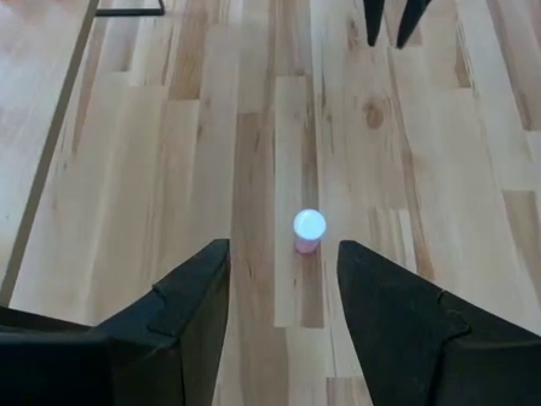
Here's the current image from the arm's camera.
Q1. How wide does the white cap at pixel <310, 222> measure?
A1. 0.026 metres

